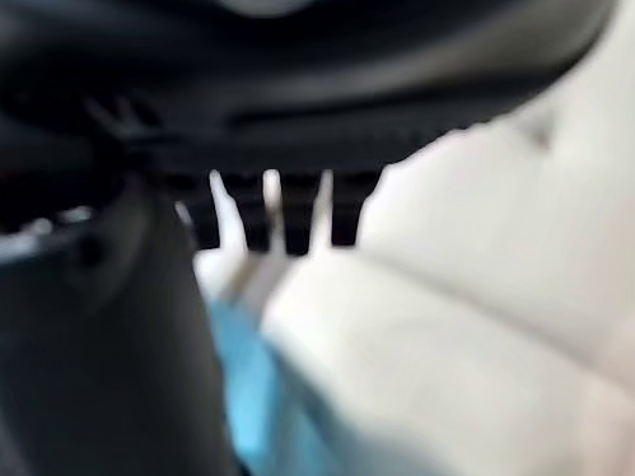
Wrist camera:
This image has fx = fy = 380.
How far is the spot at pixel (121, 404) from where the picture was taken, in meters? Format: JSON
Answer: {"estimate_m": 0.068}
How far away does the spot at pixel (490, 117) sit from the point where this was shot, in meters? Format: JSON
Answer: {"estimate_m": 0.063}
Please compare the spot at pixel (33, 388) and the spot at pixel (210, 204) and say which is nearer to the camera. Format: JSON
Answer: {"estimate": "spot at pixel (33, 388)"}
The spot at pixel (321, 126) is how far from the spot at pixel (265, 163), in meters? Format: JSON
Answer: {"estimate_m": 0.012}
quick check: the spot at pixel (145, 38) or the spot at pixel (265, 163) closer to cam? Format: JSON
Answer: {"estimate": "spot at pixel (145, 38)"}
